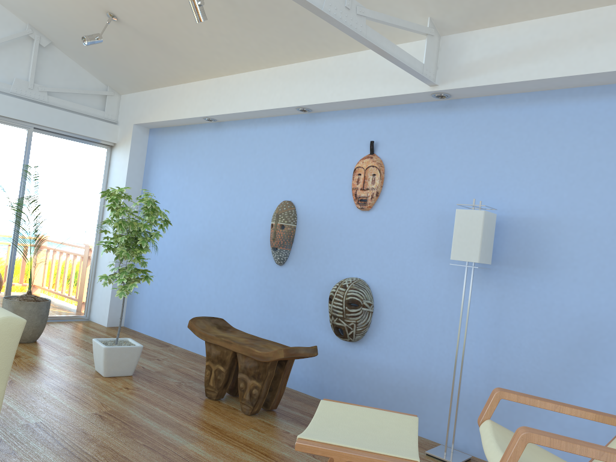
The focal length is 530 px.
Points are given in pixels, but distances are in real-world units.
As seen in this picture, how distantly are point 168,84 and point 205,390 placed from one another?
124 inches

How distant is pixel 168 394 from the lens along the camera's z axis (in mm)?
3662

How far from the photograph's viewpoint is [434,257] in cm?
349

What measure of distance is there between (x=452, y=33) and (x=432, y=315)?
1787mm

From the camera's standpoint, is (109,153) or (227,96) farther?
(109,153)

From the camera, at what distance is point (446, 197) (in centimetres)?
347

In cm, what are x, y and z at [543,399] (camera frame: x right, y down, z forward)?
(102, 73, 232)

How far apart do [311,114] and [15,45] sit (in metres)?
3.14

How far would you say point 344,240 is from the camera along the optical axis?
3980 mm

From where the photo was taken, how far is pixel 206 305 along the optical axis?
4.96m

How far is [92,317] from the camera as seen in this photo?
593 centimetres

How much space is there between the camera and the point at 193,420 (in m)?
3.22

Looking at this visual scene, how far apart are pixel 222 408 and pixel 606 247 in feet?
8.18

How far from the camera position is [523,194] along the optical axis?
10.3ft

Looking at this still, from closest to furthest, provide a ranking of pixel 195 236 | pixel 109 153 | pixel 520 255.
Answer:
1. pixel 520 255
2. pixel 195 236
3. pixel 109 153

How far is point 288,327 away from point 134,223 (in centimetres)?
143

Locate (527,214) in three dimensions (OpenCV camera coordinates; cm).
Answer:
(129, -10, 312)

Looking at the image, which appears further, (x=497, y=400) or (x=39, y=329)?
(x=39, y=329)

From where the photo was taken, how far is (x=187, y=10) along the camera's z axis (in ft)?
13.5

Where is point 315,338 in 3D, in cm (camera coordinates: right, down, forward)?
(6, 82, 407)

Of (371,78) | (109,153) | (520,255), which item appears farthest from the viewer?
(109,153)

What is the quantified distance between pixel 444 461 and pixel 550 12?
2571 mm
